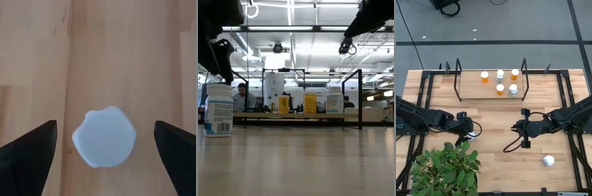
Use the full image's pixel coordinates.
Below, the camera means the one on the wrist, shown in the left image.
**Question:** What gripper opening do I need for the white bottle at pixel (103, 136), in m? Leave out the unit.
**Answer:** 0.043

